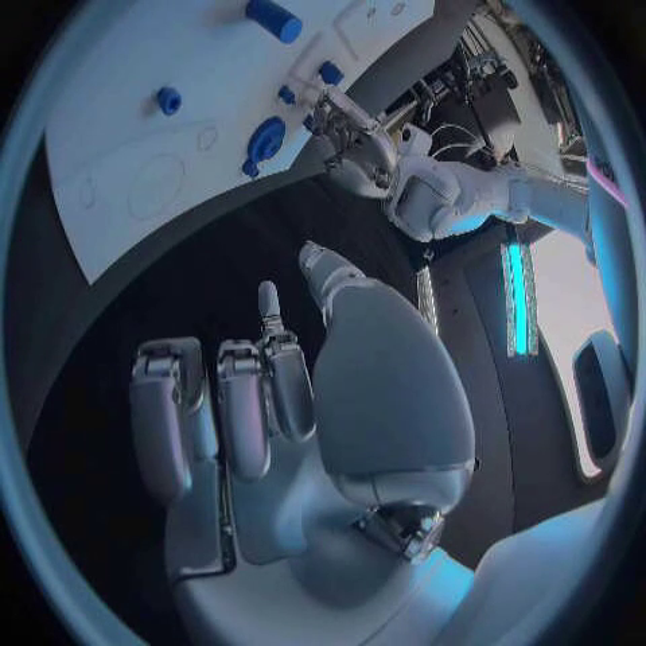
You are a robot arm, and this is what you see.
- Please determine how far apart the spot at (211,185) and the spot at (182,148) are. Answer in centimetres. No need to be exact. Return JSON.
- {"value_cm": 9}
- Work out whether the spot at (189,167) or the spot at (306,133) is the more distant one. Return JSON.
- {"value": "spot at (306,133)"}
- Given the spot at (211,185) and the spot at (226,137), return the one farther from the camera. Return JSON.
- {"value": "spot at (211,185)"}
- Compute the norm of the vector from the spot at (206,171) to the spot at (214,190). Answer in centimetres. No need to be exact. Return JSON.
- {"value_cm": 5}
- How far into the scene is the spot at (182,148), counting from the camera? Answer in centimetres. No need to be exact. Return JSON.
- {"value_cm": 11}
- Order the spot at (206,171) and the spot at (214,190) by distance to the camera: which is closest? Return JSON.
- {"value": "spot at (206,171)"}
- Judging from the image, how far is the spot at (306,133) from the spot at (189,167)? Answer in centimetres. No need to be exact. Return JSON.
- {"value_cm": 24}
